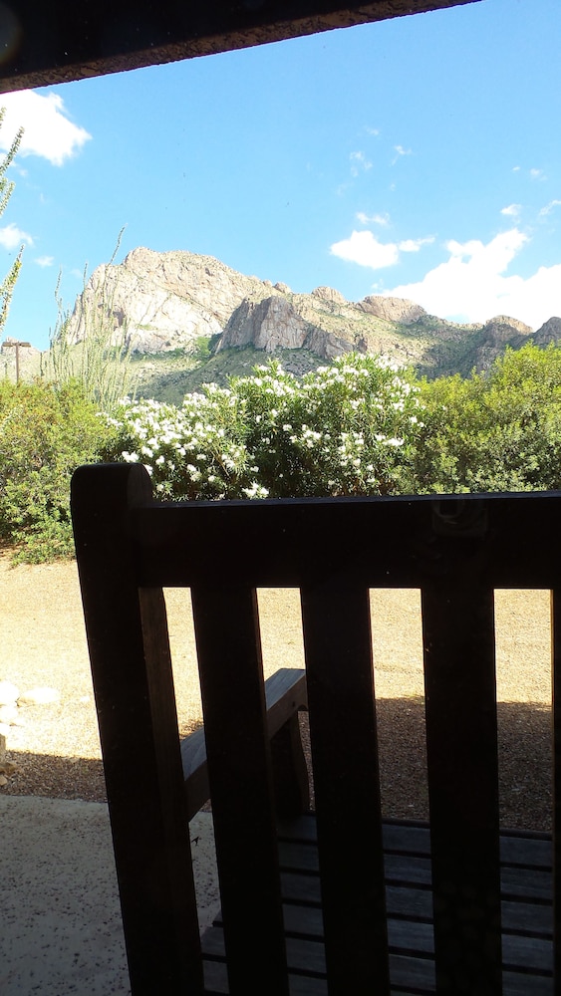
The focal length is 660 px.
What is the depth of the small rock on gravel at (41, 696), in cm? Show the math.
Edge pixels: (18, 698), (60, 695)
Physical size ≈ 24.8 cm
Size in the image = √((60 − 18)² + (698 − 695)²) = 42 px
Distance from the camera = focal length × physical size ÷ size in the image = 660 × 24.8 ÷ 42 = 389.7 cm
